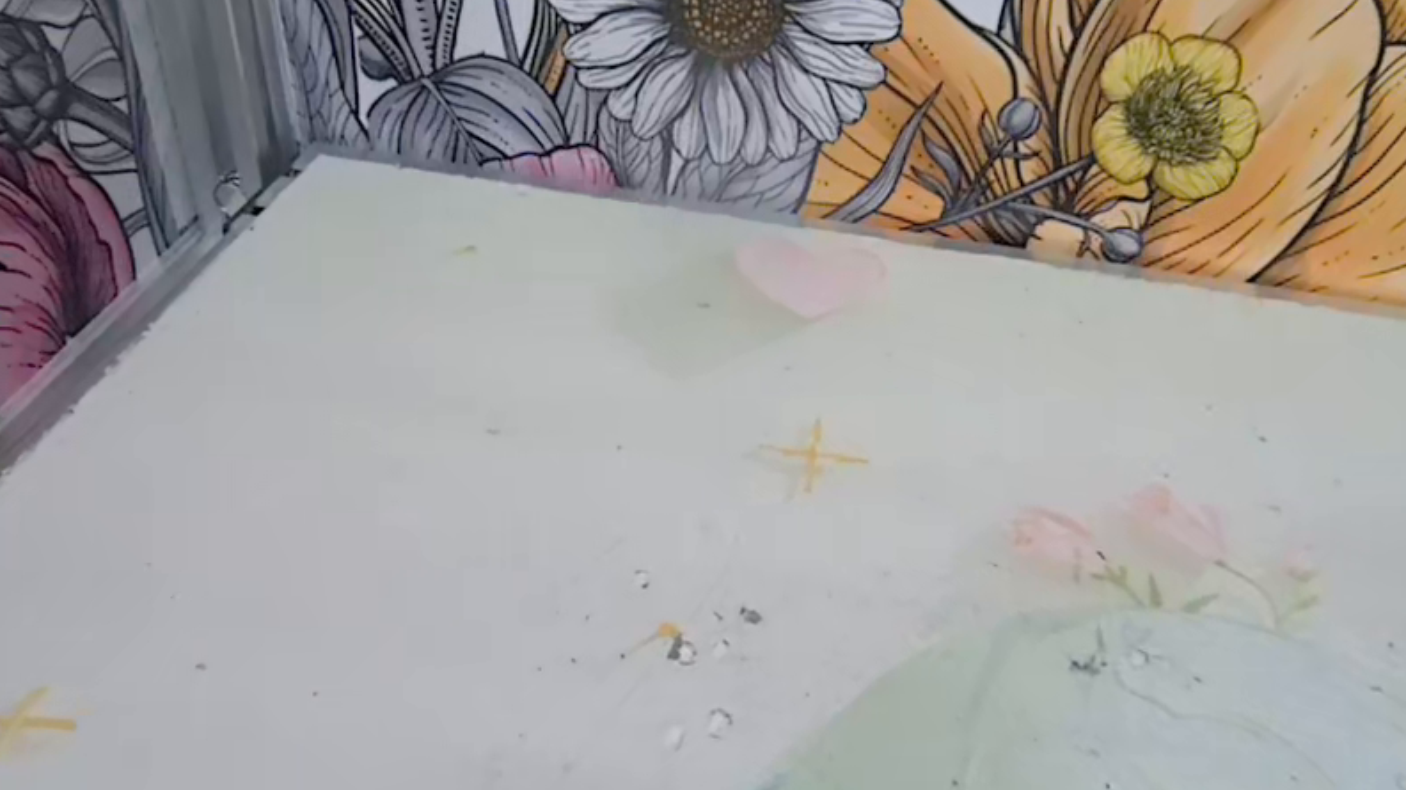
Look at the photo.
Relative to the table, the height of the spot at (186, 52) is 0.029 m.
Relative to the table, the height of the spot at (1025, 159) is 0.018 m.
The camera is 0.210 m above the table.
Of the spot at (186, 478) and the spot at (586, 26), the spot at (186, 478) is lower.
